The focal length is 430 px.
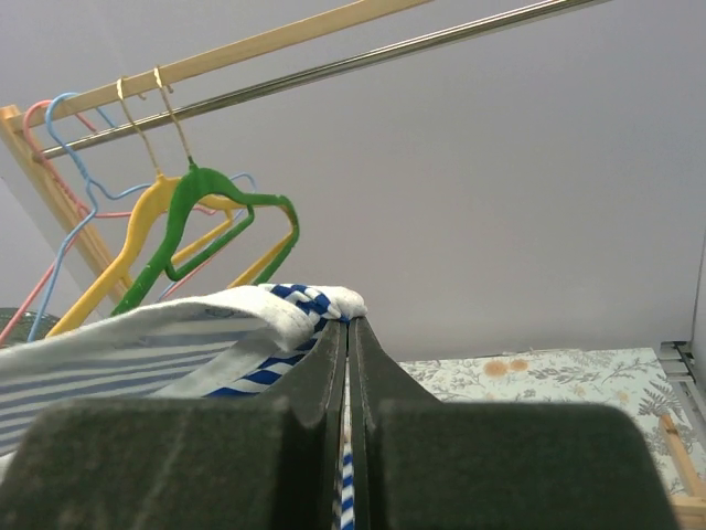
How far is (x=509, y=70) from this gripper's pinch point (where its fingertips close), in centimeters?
53.7

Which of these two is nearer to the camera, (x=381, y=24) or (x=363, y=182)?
(x=381, y=24)

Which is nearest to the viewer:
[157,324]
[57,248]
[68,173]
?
[157,324]

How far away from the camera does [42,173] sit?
0.40 m

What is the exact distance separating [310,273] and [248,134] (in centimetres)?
27.1

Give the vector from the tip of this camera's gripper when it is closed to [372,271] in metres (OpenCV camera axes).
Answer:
(0.035, -0.017, 0.634)

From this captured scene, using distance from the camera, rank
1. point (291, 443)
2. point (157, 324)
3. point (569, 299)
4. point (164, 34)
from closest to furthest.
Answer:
point (291, 443), point (157, 324), point (164, 34), point (569, 299)

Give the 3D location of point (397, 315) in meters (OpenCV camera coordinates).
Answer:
(0.084, 0.086, 0.821)

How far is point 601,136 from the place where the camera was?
575mm

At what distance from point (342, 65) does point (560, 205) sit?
18.26 inches

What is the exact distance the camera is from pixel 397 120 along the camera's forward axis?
0.63 metres

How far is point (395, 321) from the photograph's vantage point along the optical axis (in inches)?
32.71

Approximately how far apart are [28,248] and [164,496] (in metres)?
1.09

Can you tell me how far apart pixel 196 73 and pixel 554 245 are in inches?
22.36

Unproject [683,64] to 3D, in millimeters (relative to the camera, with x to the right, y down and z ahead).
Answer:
(391, -243, 509)

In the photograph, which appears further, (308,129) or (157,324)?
(308,129)

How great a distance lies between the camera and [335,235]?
0.76 meters

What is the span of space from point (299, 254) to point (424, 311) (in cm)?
25.3

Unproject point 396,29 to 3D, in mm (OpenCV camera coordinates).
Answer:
(57, -318, 569)

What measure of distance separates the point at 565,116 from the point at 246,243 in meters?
0.57

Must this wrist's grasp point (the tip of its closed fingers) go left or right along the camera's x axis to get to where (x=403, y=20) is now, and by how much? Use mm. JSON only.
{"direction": "right", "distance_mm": 66}

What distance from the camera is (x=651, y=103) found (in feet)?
1.77

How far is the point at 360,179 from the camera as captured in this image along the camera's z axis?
696 mm

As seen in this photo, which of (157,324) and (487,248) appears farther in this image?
(487,248)

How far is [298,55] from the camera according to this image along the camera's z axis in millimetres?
616

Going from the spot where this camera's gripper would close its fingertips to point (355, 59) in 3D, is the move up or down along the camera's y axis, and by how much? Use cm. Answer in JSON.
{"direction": "up", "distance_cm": 16.5}

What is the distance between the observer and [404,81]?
600 millimetres
